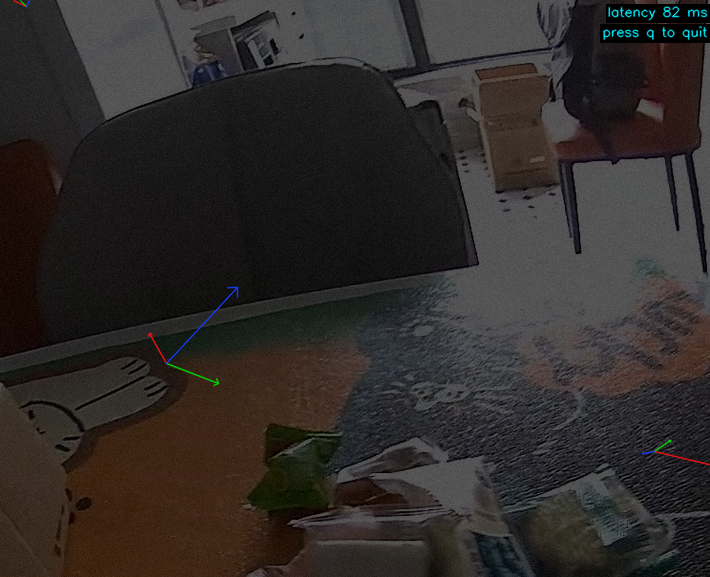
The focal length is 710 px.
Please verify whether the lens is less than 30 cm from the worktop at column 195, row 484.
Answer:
No
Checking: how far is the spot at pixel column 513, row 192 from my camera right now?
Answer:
267.7 cm
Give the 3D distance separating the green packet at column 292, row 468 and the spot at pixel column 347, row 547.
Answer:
8.3 cm
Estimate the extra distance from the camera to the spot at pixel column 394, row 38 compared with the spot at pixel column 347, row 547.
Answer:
286.3 cm
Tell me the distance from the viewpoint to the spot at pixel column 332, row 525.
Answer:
30.4 cm
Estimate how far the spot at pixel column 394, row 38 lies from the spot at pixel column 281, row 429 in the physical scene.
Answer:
303.5 cm
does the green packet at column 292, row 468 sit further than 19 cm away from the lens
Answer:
Yes
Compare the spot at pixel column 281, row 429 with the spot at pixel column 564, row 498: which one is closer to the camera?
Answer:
The spot at pixel column 564, row 498
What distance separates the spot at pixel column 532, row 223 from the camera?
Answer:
240.8 cm
